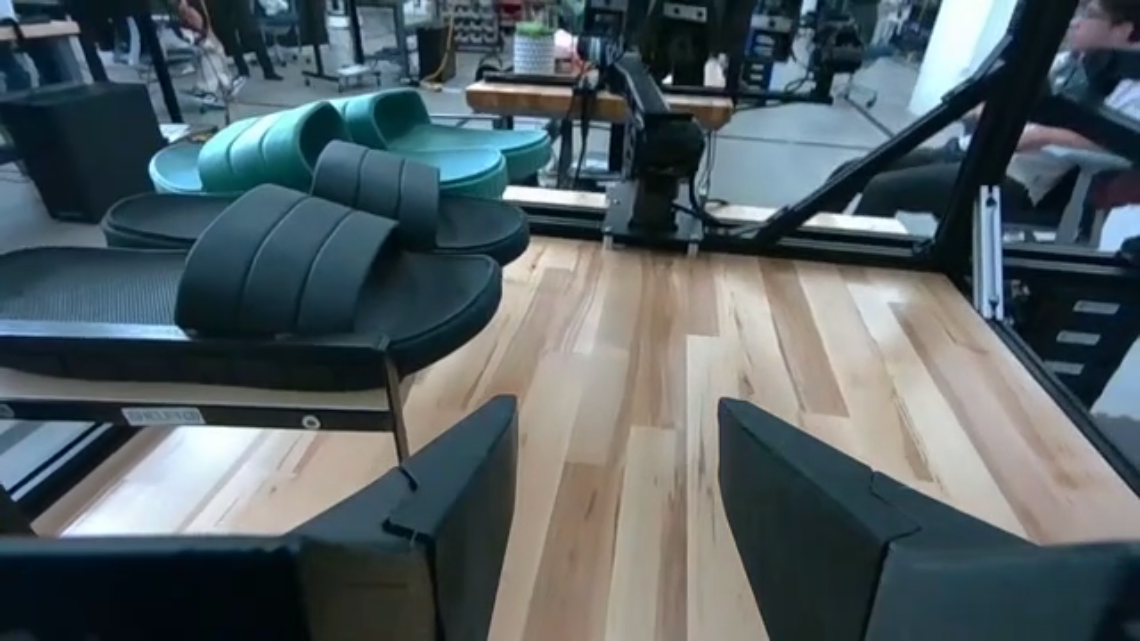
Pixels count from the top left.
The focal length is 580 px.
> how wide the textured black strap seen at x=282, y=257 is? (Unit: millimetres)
67 mm
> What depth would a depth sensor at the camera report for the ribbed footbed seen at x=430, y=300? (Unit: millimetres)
274 mm
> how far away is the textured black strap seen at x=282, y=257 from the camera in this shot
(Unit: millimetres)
241 mm
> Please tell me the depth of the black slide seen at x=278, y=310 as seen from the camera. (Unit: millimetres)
232 mm
